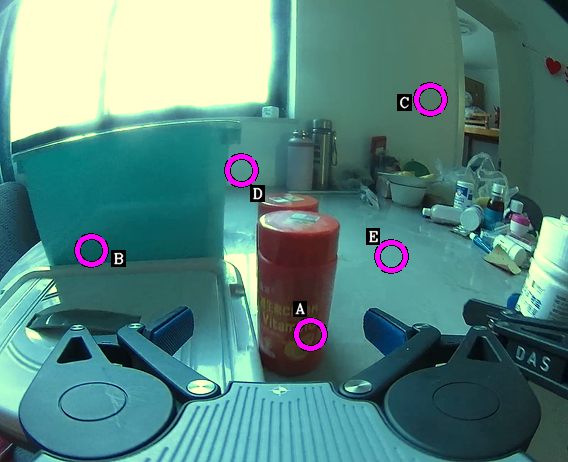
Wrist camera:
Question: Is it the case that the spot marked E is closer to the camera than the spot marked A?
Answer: no

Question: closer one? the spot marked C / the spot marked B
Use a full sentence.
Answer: Comparing how far the spot marked C and the spot marked B are from the camera, the nearer is the spot marked B.

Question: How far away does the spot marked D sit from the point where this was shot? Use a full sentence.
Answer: From the viewpoint of this photo, the spot marked D is 34.3 inches away.

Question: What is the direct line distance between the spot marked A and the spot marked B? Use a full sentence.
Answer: A straight line from the spot marked A to the spot marked B would be 11.4 inches long.

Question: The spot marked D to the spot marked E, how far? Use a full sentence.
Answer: The spot marked D and the spot marked E sit about 25.2 inches from each other.

